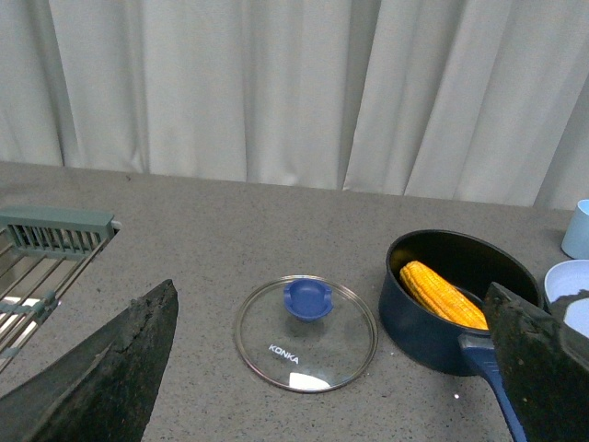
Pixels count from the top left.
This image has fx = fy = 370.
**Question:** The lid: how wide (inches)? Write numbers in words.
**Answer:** seven inches

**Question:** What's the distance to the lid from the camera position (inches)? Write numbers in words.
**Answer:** seventeen inches

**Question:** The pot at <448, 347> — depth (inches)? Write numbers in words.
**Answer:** fifteen inches

